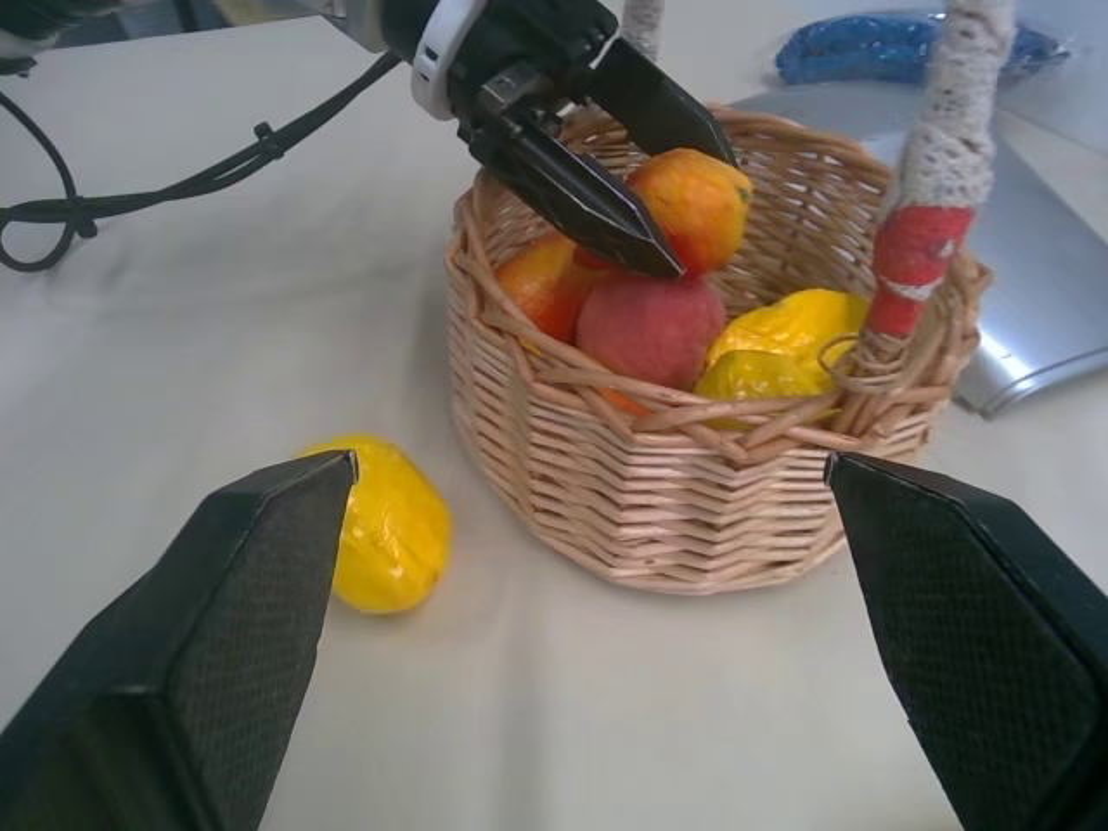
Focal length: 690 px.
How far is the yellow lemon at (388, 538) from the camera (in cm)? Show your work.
Actual size ≈ 6.5 cm
Edges: (364, 437), (405, 610)
Size in the image = √((405 - 364)² + (610 - 437)²) = 178 px
Depth = focal length × actual size / size in the image = 690 × 6.5 / 178 = 25.2 cm
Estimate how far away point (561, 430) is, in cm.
21.6
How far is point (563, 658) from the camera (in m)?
0.25
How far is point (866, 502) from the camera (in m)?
0.09
